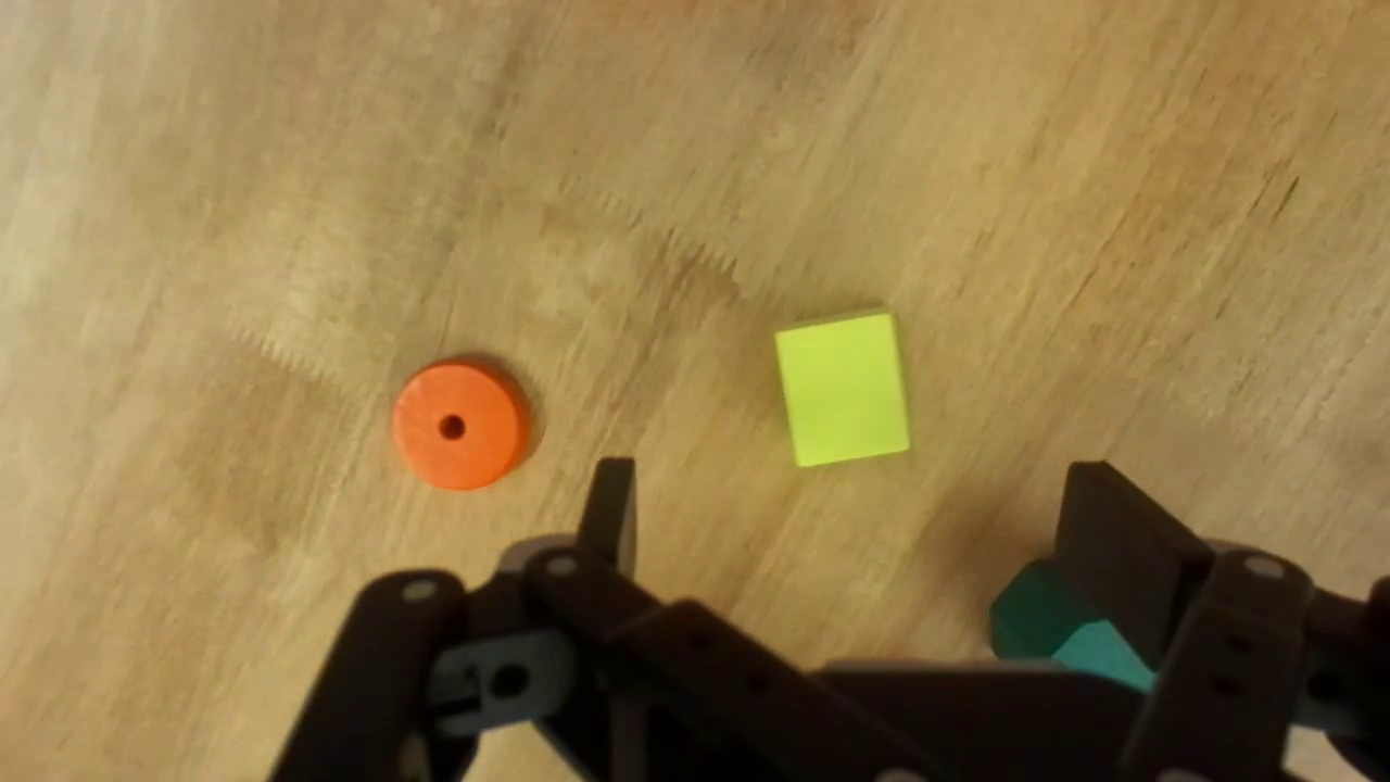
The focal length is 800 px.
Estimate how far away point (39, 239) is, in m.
0.23
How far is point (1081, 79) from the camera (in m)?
0.20
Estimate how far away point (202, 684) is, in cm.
24.7
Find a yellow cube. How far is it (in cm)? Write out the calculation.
Location: (844, 389)
Edges: (832, 320), (855, 459)
Apparent span = √((855 − 832)² + (459 − 320)²) = 141 px
Physical span ≈ 3.4 cm
Distance = focal length × physical span / apparent span = 800 × 3.4 / 141 = 19.3 cm
